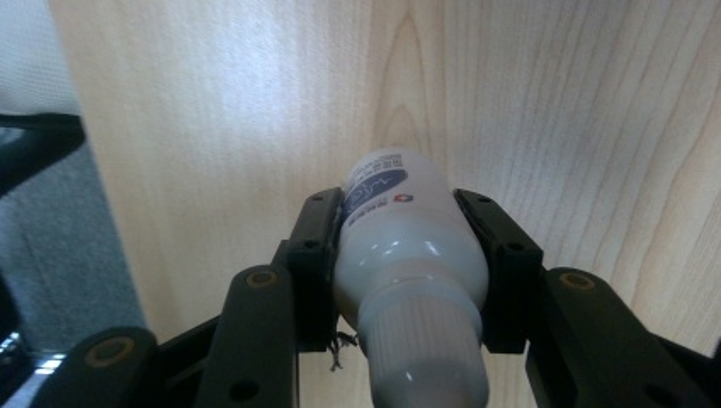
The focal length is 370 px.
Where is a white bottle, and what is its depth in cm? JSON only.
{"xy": [412, 267], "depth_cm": 7.0}
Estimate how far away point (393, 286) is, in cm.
6.7
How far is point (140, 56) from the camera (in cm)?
13.4
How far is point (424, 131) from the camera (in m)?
0.142
